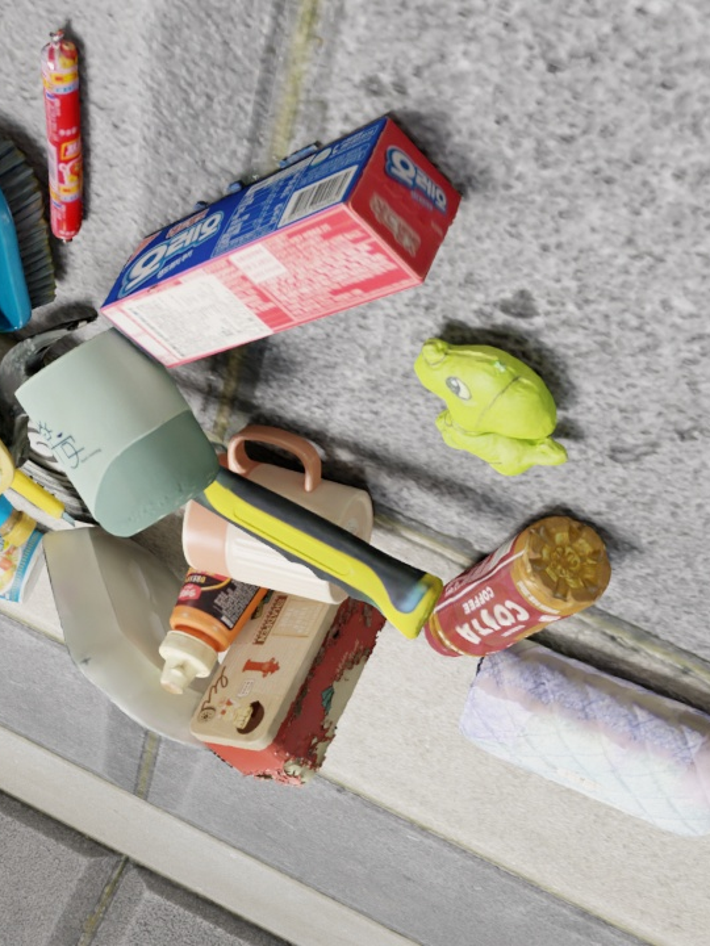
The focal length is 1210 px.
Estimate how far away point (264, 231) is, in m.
0.571
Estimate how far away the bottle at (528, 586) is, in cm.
77.6
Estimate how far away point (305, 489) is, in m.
0.767
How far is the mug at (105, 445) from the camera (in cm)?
71.6
